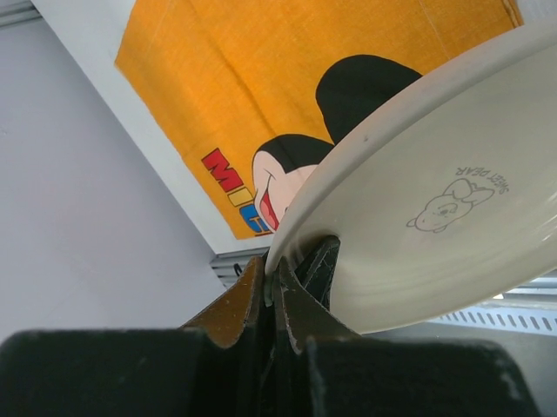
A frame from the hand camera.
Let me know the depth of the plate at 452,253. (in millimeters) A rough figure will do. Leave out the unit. 208
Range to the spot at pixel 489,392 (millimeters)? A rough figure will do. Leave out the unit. 30
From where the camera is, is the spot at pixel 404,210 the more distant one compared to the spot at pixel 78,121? no
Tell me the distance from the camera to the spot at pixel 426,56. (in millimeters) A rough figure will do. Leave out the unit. 283
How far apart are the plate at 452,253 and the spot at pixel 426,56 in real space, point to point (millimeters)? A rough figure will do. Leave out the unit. 173
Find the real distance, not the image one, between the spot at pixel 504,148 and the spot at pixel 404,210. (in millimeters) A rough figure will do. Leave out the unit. 51
